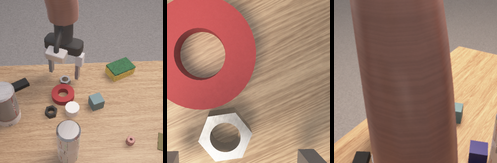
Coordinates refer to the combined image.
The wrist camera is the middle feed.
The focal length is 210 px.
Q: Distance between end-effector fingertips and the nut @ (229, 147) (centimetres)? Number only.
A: 1.4
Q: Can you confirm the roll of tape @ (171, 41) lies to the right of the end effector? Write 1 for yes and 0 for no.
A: 0
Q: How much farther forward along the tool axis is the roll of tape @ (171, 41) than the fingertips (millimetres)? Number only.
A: 5
